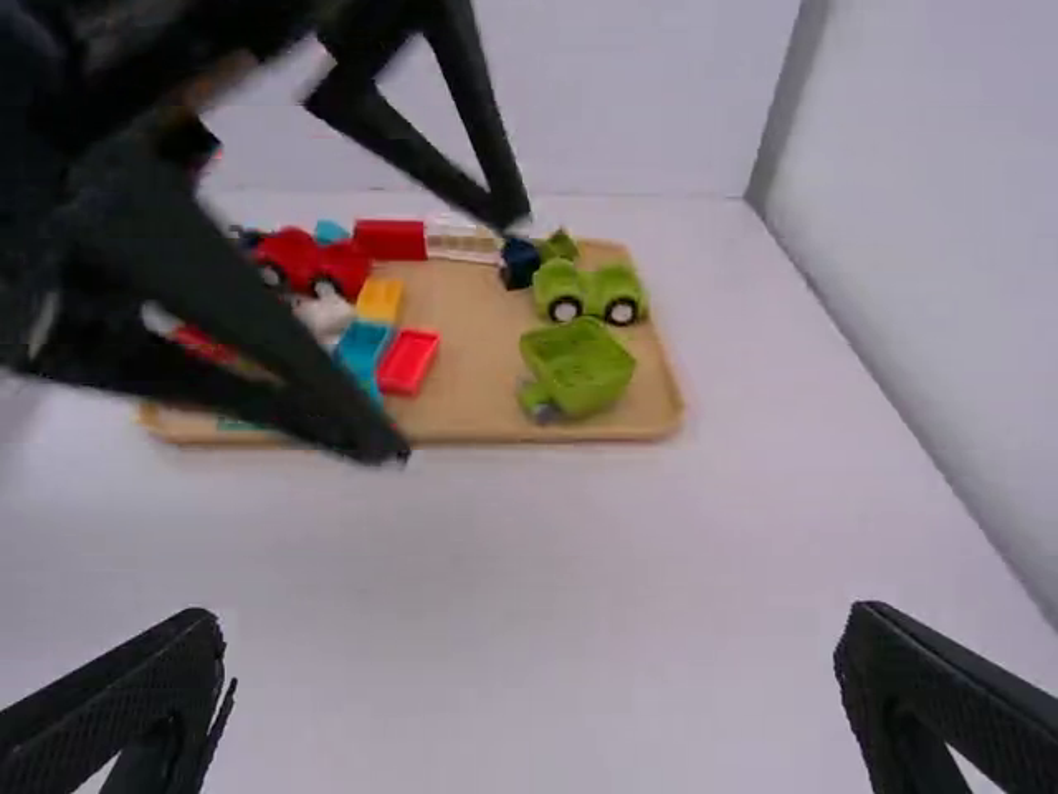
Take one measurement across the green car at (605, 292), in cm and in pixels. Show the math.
Physical size ≈ 9.4 cm
Edge pixels: (534, 289), (644, 294)
Size in the image = √((644 - 534)² + (294 - 289)²) = 110 px
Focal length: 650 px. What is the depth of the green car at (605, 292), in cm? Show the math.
Depth = focal length × physical size / size in the image = 650 × 9.4 / 110 = 55.5 cm
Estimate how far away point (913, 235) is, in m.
0.52
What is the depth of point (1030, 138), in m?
0.42
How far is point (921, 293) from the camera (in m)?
0.52
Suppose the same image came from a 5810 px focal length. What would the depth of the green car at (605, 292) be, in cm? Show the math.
Depth = focal length × physical size / size in the image = 5810 × 9.4 / 110 = 496.5 cm
